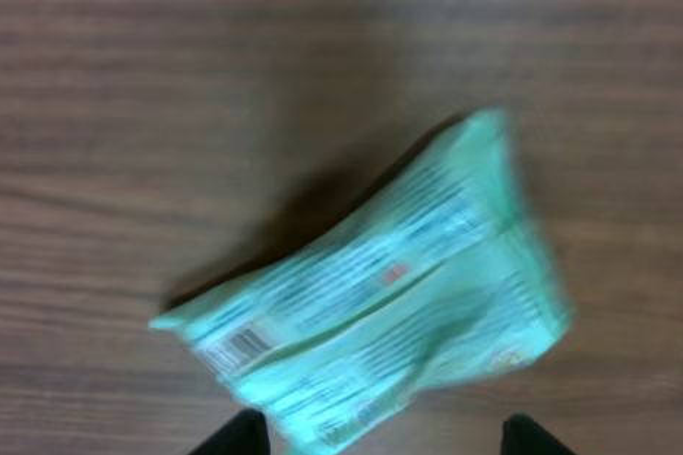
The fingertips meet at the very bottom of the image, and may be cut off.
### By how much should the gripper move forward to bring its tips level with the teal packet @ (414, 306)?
6.5 cm.

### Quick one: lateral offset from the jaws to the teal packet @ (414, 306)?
Right by 0.8 cm.

